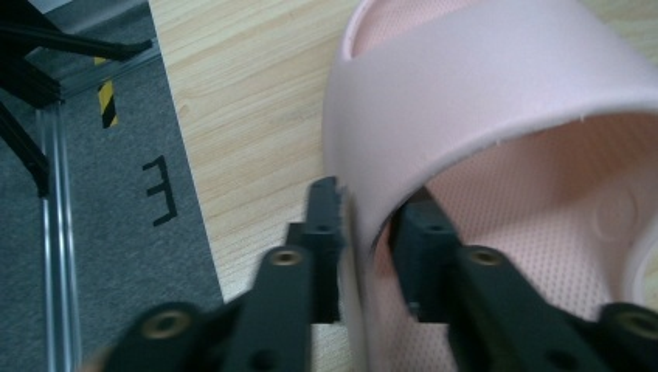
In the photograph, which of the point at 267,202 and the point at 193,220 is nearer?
the point at 267,202

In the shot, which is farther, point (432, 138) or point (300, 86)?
point (300, 86)

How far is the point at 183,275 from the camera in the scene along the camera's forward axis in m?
0.81

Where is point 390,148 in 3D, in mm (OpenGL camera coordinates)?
(16, 10, -87)

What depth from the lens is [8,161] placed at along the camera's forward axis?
1043mm

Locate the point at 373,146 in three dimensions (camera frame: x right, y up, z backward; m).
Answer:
(0.012, 0.011, -0.092)

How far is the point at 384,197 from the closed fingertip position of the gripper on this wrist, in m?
0.03

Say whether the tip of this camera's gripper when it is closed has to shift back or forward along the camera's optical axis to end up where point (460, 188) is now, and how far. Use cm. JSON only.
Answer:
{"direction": "forward", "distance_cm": 3.2}

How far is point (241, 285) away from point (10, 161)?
1.31 metres

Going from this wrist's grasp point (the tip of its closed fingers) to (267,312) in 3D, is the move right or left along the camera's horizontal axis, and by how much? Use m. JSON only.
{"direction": "left", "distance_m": 0.020}

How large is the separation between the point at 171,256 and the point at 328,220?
2.829 feet

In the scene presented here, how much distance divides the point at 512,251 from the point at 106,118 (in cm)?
120.8

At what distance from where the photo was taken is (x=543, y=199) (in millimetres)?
132

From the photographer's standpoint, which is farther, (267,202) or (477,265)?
(267,202)

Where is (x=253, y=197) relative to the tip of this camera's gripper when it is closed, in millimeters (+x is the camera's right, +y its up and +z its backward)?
(-47, 2, -55)

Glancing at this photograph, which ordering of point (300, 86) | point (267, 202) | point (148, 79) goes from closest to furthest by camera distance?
point (267, 202) → point (300, 86) → point (148, 79)

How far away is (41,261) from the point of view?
35.24 inches

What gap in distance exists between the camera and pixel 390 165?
86 millimetres

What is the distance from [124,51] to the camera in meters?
1.07

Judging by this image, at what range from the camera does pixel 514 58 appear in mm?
81

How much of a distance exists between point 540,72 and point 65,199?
1.19m

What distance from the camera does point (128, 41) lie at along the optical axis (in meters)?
1.11

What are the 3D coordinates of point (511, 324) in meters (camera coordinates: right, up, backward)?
(0.029, -0.022, -0.053)

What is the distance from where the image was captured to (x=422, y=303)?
3.14 inches

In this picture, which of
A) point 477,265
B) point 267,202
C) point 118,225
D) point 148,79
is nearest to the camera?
point 477,265

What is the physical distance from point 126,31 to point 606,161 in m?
1.38

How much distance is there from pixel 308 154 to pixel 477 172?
0.08 metres
